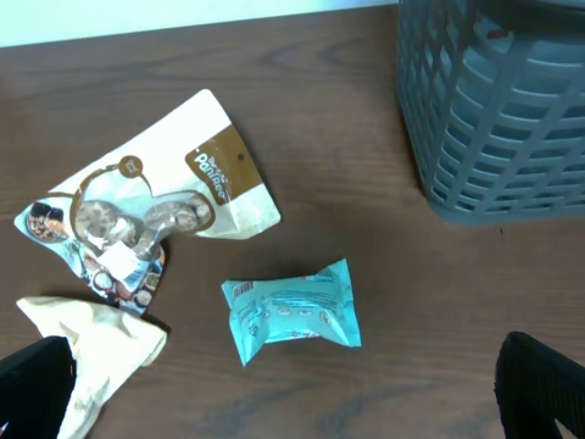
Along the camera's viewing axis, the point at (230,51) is 0.579 metres out.
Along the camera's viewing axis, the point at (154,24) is 0.621 metres out.
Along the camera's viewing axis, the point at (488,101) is 0.253 metres out.
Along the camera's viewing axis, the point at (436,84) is 0.305 metres out.
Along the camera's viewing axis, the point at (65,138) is 0.525 metres out.
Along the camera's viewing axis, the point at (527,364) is 0.087 metres out.
